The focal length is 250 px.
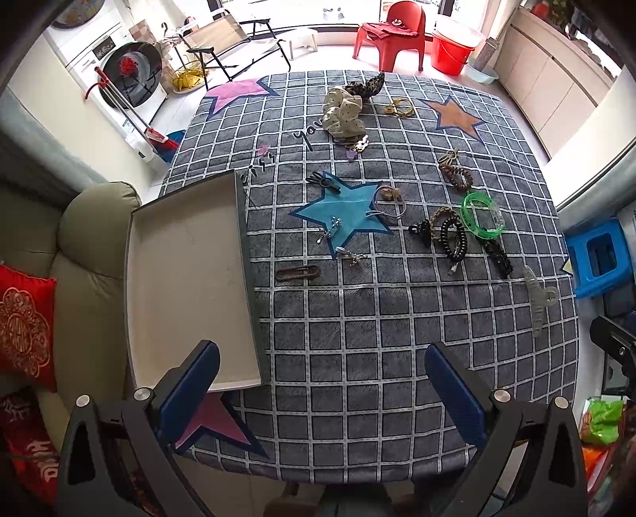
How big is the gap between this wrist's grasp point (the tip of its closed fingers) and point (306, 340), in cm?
16.8

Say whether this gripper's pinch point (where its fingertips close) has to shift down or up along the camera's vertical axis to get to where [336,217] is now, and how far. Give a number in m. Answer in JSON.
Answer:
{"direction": "up", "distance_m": 0.109}

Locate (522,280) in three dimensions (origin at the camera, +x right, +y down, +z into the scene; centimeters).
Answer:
(31.5, 1.4, 28.8)

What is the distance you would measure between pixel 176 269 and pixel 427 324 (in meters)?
0.359

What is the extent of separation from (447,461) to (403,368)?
166 millimetres

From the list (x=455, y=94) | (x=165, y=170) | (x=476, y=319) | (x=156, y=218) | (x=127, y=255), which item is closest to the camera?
(x=476, y=319)

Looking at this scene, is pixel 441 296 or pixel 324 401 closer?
pixel 324 401

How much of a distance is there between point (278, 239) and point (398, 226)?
0.539 feet

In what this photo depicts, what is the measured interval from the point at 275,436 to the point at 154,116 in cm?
209.8

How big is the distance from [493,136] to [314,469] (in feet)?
2.198

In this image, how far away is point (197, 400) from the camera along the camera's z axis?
0.087 metres

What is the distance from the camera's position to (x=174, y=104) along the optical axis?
4.210 ft

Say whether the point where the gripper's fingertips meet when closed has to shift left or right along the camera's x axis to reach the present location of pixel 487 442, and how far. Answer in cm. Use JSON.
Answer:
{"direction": "right", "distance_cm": 5.2}

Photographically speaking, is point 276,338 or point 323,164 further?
point 323,164

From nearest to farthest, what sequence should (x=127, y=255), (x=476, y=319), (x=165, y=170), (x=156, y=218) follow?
1. (x=476, y=319)
2. (x=127, y=255)
3. (x=156, y=218)
4. (x=165, y=170)

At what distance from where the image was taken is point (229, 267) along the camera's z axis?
316mm

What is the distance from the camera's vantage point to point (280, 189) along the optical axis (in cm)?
34.6

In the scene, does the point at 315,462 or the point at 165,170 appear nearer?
the point at 315,462

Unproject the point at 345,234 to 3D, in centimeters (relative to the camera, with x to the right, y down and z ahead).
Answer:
(3.3, -5.0, 32.3)

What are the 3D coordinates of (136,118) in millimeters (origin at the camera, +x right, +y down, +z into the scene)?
(-948, -789, 807)

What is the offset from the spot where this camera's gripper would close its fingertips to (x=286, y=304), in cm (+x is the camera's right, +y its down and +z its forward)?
(-4.2, 0.6, 17.2)

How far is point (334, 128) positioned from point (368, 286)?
26.0 centimetres

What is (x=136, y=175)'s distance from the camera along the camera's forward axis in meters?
0.968

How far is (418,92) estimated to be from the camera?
15.94 inches

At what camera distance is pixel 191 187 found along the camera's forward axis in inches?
12.88

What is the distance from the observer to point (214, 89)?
17.57 inches

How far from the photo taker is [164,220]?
0.345 m
